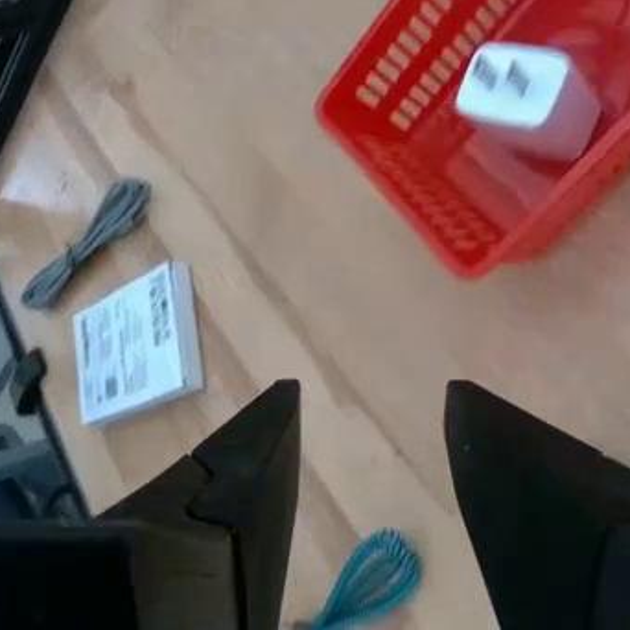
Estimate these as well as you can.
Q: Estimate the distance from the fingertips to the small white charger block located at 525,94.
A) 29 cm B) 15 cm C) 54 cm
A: B)
